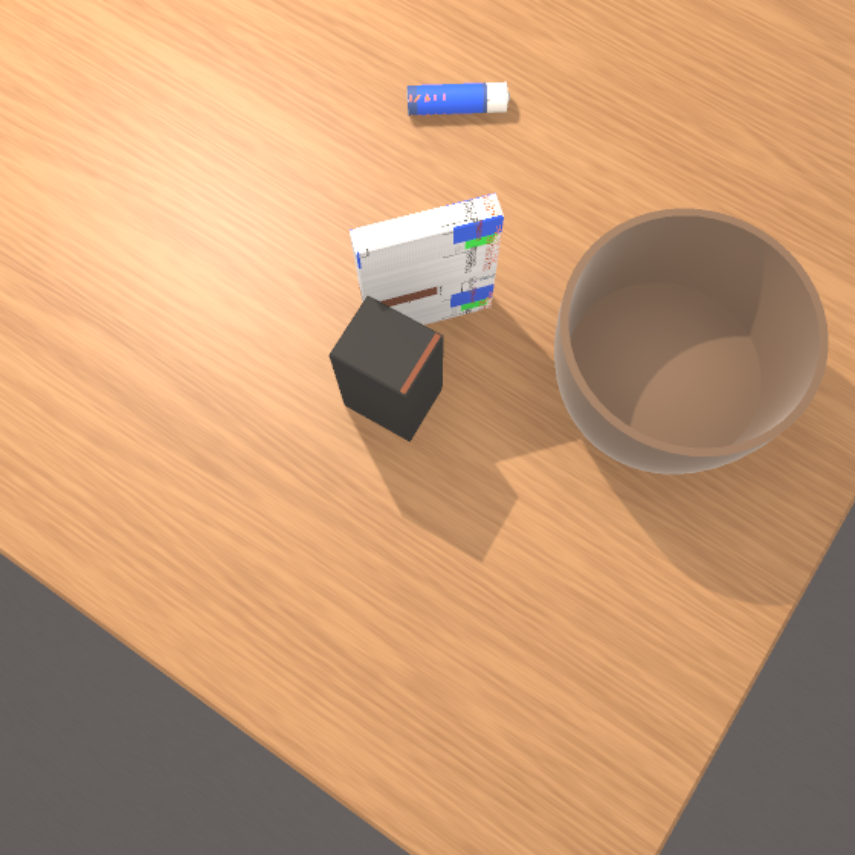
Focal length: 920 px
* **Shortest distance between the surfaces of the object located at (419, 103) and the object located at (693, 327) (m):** 0.105 m
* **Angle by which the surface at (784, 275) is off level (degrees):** 89°
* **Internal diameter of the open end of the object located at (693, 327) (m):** 0.101 m
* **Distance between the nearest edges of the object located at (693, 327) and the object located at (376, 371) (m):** 0.047 m
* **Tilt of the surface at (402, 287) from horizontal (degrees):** 90°
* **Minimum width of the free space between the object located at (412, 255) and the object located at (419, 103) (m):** 0.094 m
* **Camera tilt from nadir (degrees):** 16°
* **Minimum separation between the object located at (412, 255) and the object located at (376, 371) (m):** 0.008 m
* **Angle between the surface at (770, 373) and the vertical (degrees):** 12°
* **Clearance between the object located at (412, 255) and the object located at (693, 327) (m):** 0.031 m
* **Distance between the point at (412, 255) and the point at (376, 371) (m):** 0.049 m
